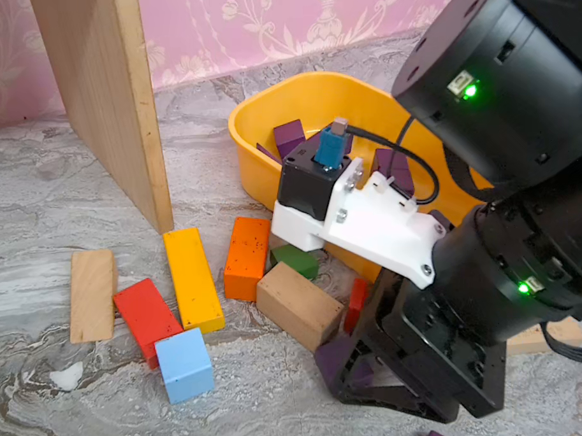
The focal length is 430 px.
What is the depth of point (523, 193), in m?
0.18
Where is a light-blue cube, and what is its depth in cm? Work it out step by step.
Location: (182, 352)
Endpoints: (174, 335), (195, 395)
Span in pixels = √((195 - 174)² + (395 - 335)²) = 64 px
Real span ≈ 3.9 cm
Distance = focal length · real span / span in pixels = 430 · 3.9 / 64 = 26.2 cm
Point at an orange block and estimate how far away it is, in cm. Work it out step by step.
Location: (250, 233)
Endpoints: (239, 299), (254, 218)
Span in pixels = √((254 - 239)² + (299 - 218)²) = 82 px
Real span ≈ 6.3 cm
Distance = focal length · real span / span in pixels = 430 · 6.3 / 82 = 33.0 cm
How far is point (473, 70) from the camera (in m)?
0.14
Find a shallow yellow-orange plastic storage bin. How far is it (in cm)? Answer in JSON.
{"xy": [318, 95], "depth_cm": 45.8}
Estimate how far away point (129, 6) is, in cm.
25.1
